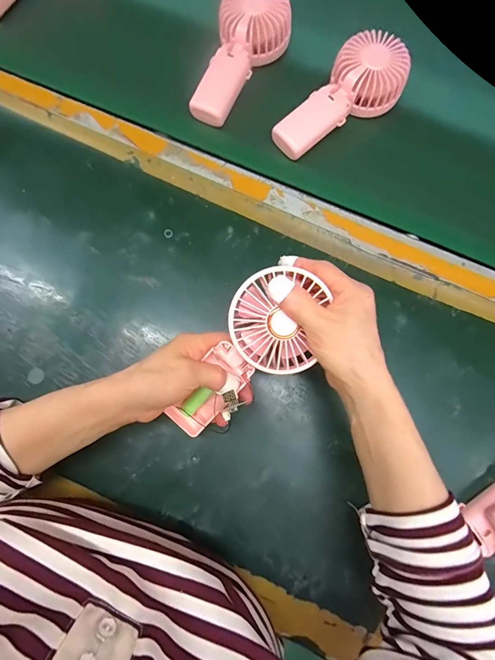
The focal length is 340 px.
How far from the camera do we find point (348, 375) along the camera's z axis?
248 millimetres

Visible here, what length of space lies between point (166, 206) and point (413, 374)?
1.098ft

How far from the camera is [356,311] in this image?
249 mm

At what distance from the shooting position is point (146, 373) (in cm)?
26.4

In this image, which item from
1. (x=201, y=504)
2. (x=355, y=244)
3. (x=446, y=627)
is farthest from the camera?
(x=355, y=244)

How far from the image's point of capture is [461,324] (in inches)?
14.63

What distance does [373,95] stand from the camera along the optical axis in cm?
39.2

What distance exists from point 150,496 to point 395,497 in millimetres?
230

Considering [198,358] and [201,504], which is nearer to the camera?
[198,358]

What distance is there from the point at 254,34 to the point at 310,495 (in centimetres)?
52.6

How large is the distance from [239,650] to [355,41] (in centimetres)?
58.0

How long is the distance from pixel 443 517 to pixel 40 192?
49.7 centimetres

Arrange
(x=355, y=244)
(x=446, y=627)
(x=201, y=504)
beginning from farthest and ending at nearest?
(x=355, y=244), (x=201, y=504), (x=446, y=627)

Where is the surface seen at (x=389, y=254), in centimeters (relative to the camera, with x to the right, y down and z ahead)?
(16.0, -8.5, 38.0)

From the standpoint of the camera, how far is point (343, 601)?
0.327 metres

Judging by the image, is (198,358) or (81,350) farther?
(81,350)

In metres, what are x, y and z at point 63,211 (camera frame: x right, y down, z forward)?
(-0.212, -0.136, 0.387)

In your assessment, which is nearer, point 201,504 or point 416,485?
point 416,485

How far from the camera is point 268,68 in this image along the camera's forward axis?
0.432 metres

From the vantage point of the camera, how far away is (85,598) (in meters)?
0.203

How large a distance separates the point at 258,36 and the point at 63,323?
0.405 m

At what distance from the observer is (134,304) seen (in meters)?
0.371

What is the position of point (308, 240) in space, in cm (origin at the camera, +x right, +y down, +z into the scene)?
(6.9, -10.1, 38.2)
